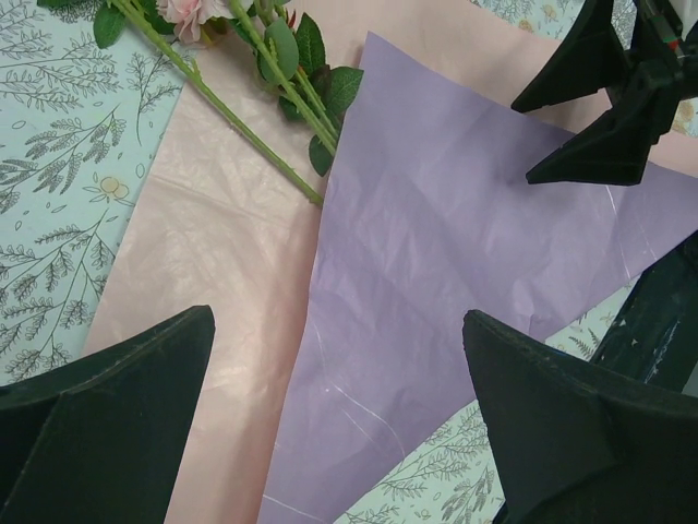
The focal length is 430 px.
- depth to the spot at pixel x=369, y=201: 34.6 centimetres
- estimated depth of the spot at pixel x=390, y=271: 34.9 centimetres
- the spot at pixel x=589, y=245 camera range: 43.4 centimetres
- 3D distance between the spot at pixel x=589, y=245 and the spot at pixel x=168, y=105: 40.9 centimetres
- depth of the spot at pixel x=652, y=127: 28.1 centimetres
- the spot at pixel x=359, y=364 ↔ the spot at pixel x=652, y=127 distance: 26.2 centimetres
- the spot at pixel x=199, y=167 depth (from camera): 30.0 centimetres
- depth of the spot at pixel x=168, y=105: 29.6 centimetres
